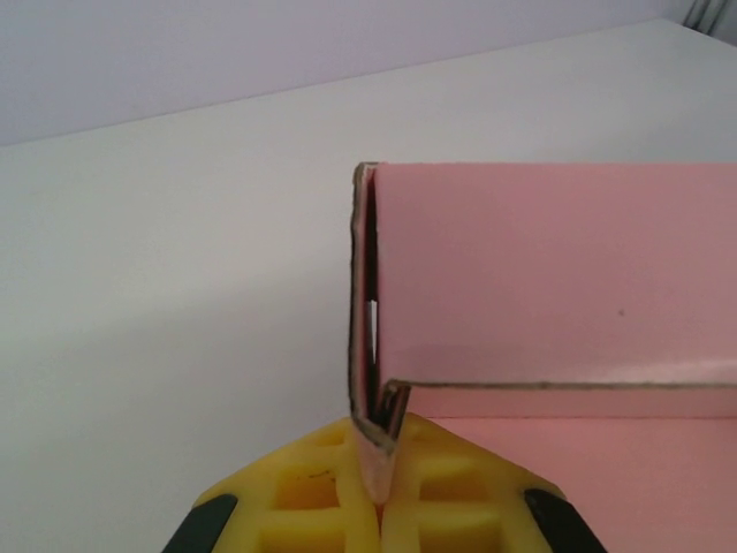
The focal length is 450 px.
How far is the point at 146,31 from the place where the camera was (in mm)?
399

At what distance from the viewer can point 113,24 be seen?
38.5cm

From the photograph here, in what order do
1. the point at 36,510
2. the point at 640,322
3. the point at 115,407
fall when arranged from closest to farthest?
the point at 640,322 < the point at 36,510 < the point at 115,407

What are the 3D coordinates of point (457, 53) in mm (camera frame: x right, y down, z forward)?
(111, -267, 537)

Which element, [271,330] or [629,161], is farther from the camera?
[629,161]

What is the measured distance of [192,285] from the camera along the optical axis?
0.286 m

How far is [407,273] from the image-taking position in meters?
0.077

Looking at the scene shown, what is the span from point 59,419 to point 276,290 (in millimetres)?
131

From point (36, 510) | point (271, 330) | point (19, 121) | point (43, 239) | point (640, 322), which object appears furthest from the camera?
point (19, 121)

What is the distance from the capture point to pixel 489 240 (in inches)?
3.17

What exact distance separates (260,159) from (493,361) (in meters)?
0.353

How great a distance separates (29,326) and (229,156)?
199 millimetres

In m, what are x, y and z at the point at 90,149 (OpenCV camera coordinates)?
(-0.240, -0.111, 0.390)

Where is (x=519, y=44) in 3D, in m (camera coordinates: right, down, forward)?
(0.196, -0.293, 0.566)

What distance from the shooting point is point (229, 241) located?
315mm

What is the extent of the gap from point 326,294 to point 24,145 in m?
0.323

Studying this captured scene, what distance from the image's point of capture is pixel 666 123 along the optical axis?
0.438 meters

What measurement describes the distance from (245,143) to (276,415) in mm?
263

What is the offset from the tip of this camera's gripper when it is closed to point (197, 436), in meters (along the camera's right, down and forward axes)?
(-0.084, 0.043, 0.127)

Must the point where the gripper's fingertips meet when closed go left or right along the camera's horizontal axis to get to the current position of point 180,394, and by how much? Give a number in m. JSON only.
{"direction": "left", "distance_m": 0.098}

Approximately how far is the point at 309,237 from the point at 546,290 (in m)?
0.255

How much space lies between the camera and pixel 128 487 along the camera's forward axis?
203 millimetres

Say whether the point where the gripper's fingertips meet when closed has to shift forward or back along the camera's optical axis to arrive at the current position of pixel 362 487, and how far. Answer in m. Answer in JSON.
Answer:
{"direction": "back", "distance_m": 0.028}

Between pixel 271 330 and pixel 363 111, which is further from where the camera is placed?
pixel 363 111

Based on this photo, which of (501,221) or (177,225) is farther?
(177,225)

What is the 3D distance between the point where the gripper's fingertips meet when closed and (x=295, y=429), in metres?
0.142

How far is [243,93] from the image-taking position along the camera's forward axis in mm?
466
